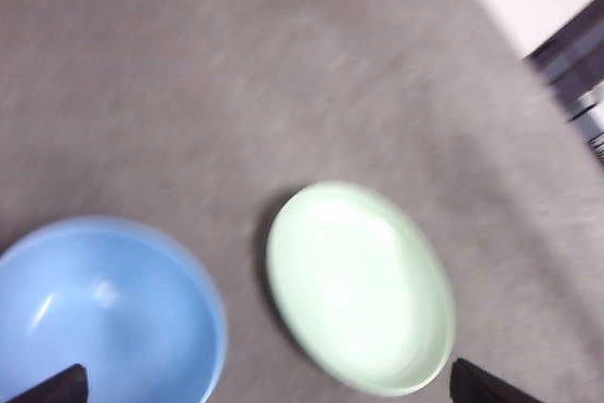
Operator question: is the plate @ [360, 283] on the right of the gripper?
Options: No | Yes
Yes

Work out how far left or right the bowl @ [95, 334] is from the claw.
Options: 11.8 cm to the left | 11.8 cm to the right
11.8 cm to the left

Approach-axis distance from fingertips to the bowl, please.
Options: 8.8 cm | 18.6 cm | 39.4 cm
18.6 cm

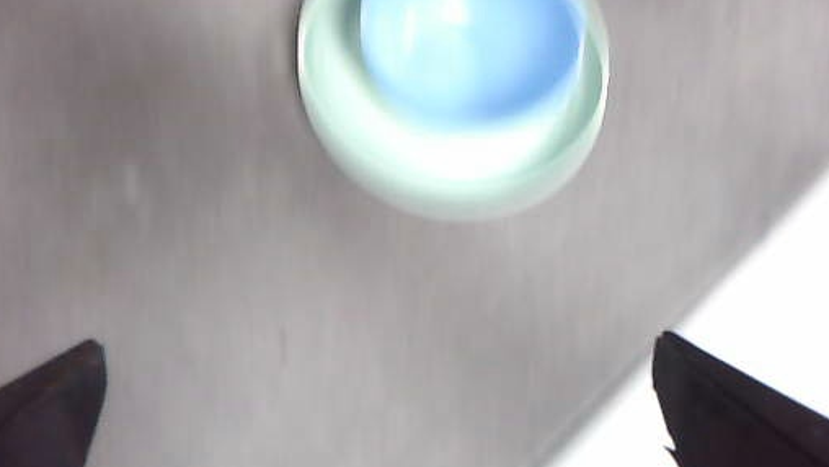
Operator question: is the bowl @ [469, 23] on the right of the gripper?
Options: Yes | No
Yes

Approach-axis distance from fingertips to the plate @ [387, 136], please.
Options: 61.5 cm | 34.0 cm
34.0 cm

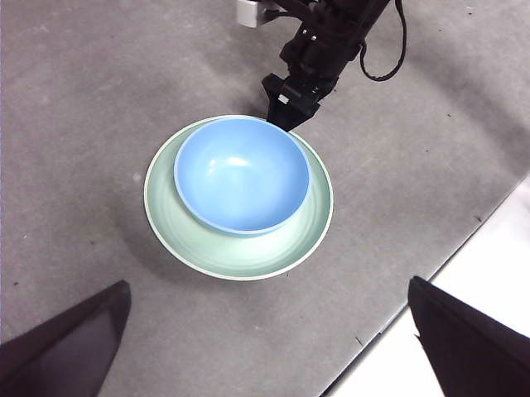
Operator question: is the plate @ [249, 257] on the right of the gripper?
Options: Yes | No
No

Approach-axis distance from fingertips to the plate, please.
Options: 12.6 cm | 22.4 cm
22.4 cm

